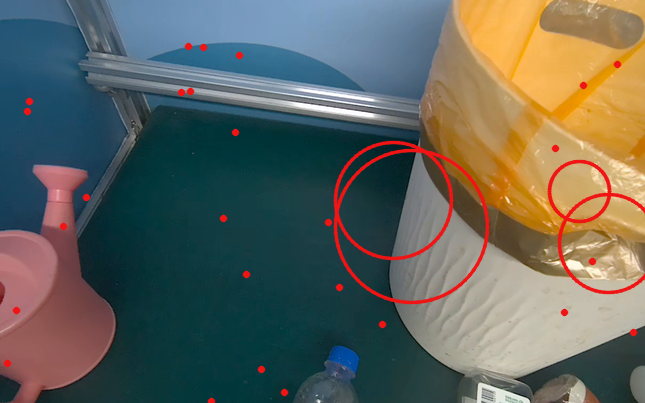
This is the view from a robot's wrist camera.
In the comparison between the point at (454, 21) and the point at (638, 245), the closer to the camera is the point at (638, 245).
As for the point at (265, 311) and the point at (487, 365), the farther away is the point at (265, 311).
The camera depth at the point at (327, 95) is 49.9 cm.
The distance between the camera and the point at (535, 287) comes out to 22.0 cm.
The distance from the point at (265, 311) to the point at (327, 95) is 27.7 cm.
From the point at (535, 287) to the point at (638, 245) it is 6.5 cm.
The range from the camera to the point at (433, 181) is 25.7 cm.
